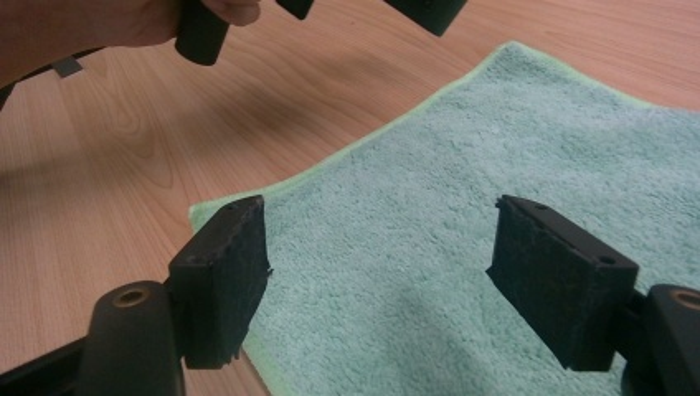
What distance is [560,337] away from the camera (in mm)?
72

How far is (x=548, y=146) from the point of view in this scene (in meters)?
0.198

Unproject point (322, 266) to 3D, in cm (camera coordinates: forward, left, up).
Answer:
(16.8, 1.2, -3.2)

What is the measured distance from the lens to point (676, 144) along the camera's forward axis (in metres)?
0.186

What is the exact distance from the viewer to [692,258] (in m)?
0.146

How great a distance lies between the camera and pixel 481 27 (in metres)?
0.294

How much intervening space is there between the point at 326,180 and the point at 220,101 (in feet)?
0.417

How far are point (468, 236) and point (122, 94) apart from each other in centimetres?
30.1

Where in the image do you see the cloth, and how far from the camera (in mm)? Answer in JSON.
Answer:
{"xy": [463, 273], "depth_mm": 156}

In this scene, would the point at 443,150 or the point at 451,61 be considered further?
the point at 451,61

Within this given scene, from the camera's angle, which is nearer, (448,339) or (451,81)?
(448,339)

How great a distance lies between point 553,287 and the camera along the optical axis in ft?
0.242

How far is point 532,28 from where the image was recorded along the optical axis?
0.281m

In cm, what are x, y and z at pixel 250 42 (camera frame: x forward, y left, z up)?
(33.5, 9.3, 14.6)

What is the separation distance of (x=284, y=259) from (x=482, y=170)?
0.372ft

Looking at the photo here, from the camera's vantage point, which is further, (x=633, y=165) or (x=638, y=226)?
(x=633, y=165)

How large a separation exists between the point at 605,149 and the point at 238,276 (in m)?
0.201

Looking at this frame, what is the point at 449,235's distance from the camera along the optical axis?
16.9cm
